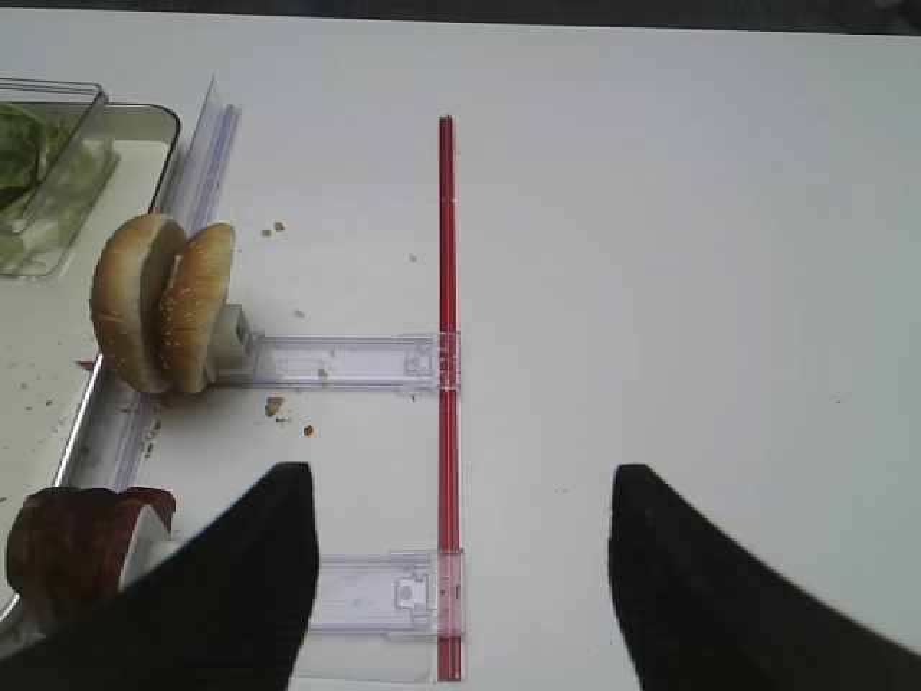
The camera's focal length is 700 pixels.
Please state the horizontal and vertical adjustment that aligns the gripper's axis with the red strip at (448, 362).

Left by 0.3 in, down by 3.8 in

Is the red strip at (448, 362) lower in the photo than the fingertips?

No

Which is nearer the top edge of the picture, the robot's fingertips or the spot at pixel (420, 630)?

The robot's fingertips

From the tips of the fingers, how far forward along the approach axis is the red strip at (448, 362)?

Approx. 10.7 in

